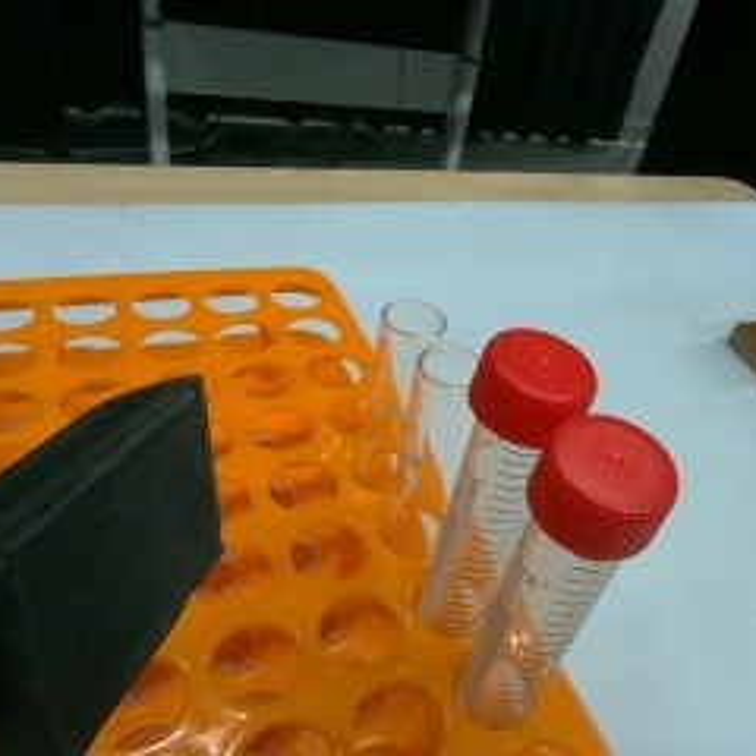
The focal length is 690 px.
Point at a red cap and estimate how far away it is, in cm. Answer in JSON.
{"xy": [603, 486], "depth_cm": 9.5}
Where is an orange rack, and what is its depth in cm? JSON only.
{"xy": [297, 669], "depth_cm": 14.2}
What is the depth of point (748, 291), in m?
0.461
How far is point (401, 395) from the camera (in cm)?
16.4
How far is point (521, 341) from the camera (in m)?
0.119
